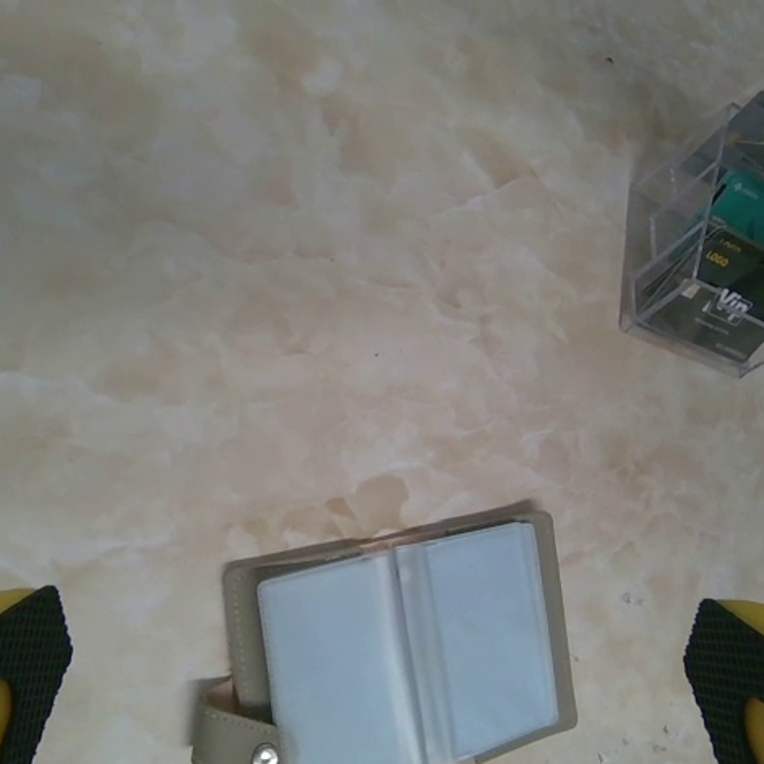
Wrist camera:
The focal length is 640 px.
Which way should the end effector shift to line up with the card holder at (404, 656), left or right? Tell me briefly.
From what I can see, right.
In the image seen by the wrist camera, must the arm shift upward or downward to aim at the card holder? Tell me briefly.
Down in the wrist-cam view.
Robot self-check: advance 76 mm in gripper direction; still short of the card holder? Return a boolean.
true
